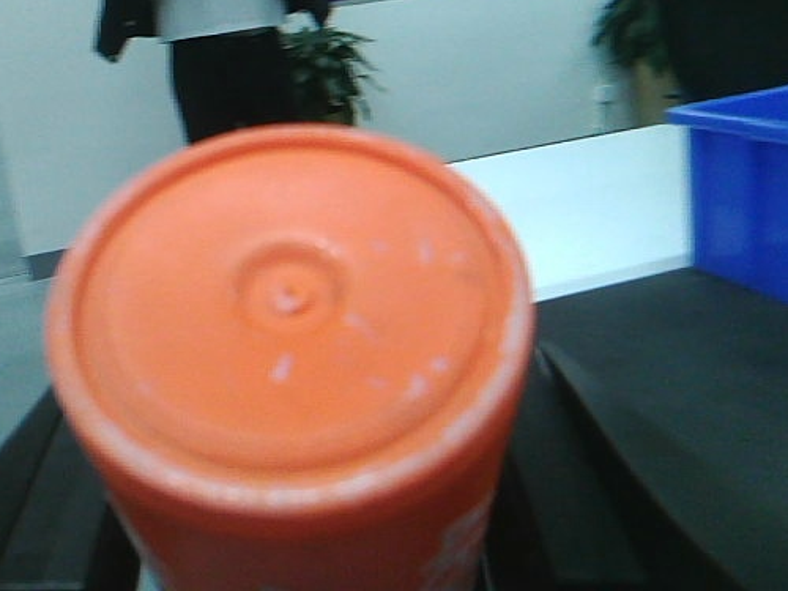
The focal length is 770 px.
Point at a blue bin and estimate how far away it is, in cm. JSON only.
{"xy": [749, 137], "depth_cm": 75.1}
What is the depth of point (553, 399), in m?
0.09
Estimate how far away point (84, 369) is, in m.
0.07
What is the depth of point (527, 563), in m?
0.08
